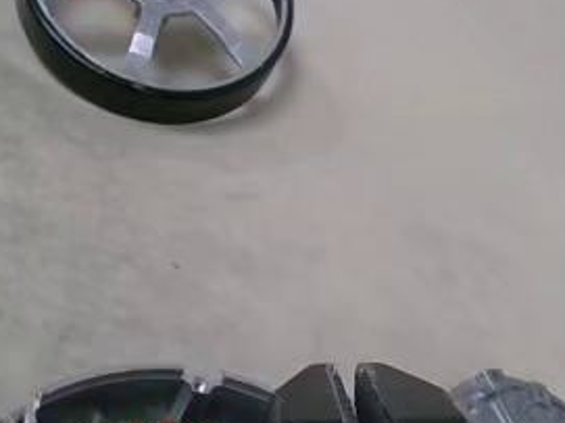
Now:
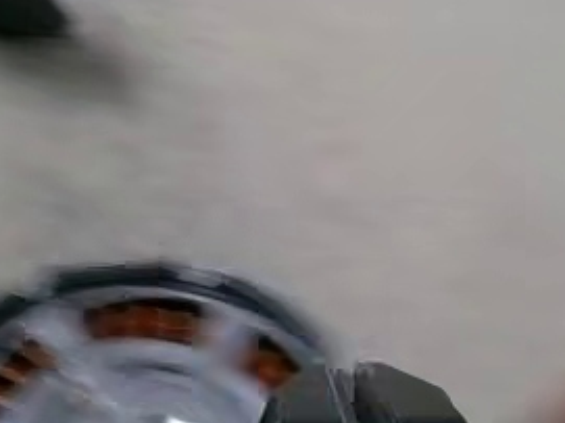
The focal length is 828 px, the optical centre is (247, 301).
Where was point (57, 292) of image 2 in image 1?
moved
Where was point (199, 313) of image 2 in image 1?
moved
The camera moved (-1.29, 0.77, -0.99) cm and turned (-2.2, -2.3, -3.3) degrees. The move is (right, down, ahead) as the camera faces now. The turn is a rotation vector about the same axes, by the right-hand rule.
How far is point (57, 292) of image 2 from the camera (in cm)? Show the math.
Same point in image 1: it moved, so can't triangulate
Depth by eye ≈ 16.6 cm
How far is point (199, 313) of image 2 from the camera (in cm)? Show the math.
Same point in image 1: it moved, so can't triangulate
Depth by eye ≈ 17.2 cm
